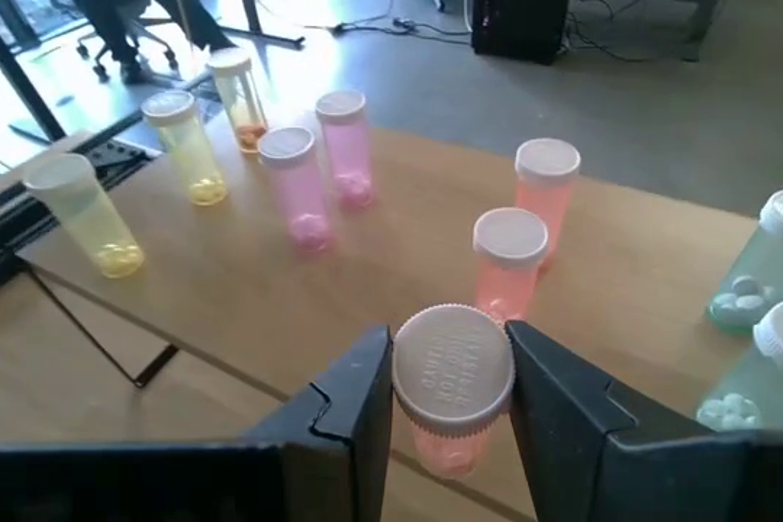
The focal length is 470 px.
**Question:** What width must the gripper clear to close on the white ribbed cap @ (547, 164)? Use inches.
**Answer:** ~1.0 inches

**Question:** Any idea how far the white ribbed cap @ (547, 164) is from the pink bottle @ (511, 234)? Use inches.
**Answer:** ~1.8 inches

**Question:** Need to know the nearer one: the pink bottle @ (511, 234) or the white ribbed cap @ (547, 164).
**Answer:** the pink bottle

